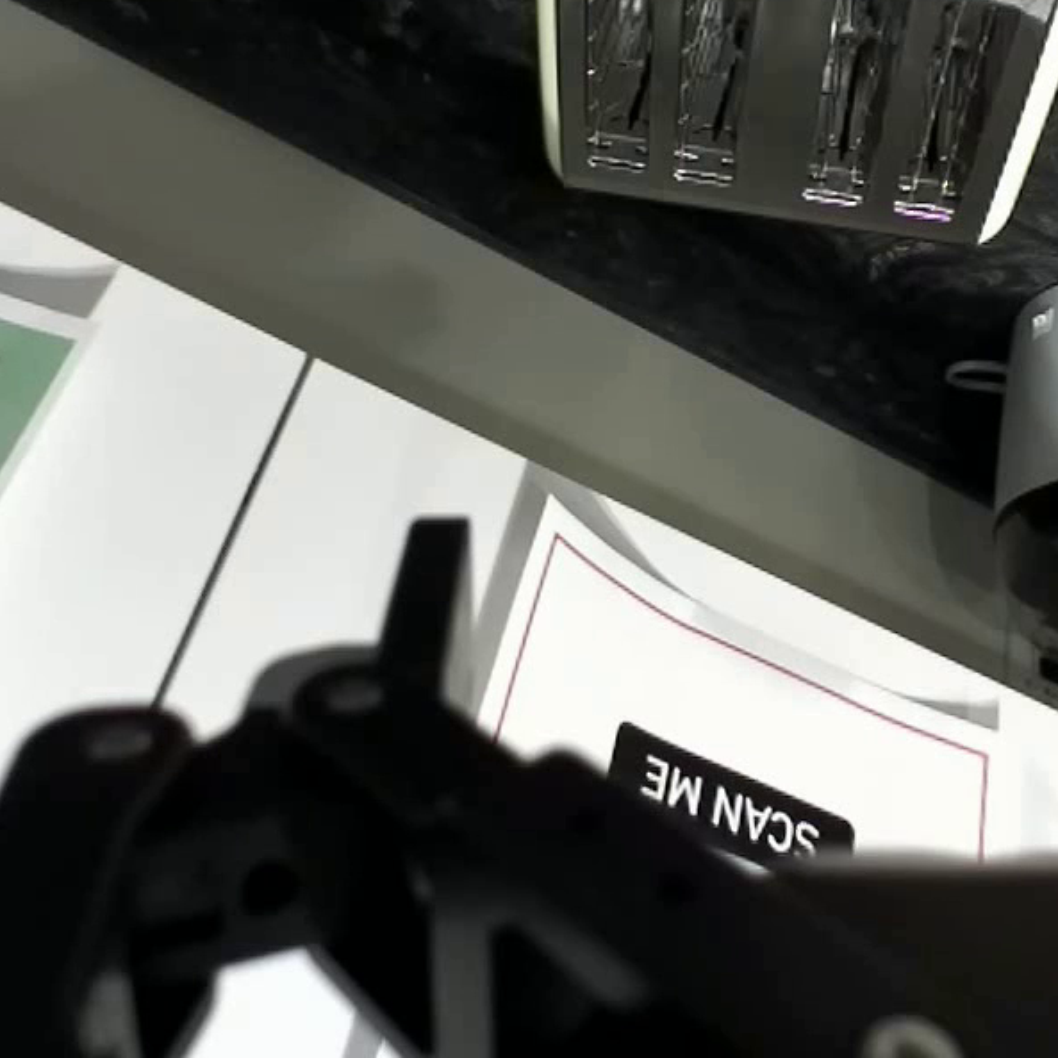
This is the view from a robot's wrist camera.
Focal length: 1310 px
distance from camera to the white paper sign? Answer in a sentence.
That's 459 mm.
